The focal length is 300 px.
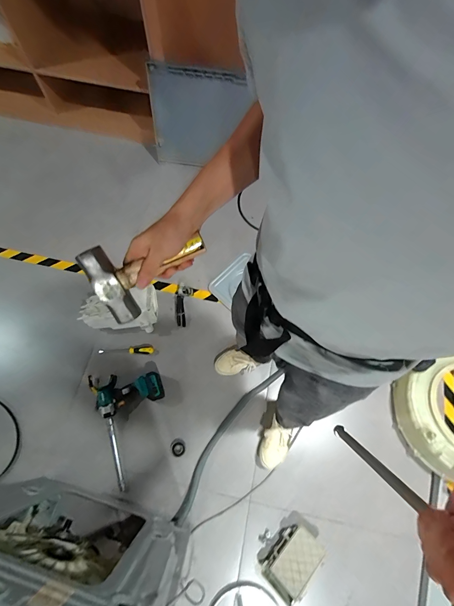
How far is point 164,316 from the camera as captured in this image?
1370 mm

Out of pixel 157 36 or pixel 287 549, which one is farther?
pixel 157 36

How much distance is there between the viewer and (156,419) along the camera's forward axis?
48.62 inches

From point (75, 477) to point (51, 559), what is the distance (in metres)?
0.51

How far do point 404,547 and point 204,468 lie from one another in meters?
0.79

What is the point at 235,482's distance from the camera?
116.4 cm

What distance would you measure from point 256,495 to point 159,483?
369mm

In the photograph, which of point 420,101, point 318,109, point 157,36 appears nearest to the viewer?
point 420,101

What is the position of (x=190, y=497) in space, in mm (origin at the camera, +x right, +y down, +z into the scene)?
(-136, 722, 1120)

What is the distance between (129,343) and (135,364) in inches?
3.78

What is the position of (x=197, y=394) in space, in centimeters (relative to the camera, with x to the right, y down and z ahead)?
(-12.5, 38.9, 129.0)

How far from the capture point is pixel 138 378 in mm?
1240

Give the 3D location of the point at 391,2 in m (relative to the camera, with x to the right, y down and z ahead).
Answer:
(0.079, -0.145, 0.146)

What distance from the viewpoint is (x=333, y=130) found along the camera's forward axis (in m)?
0.21

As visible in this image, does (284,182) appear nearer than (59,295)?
Yes

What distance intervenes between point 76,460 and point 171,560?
59.4cm

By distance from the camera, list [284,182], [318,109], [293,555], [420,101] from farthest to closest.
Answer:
1. [293,555]
2. [284,182]
3. [318,109]
4. [420,101]

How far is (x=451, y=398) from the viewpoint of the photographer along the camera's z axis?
1.33 meters

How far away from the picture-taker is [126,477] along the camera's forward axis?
1.13 m

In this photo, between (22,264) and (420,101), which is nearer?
(420,101)

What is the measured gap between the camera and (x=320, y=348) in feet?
1.49

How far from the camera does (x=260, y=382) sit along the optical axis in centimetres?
130.6

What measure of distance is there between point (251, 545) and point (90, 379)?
34.86 inches
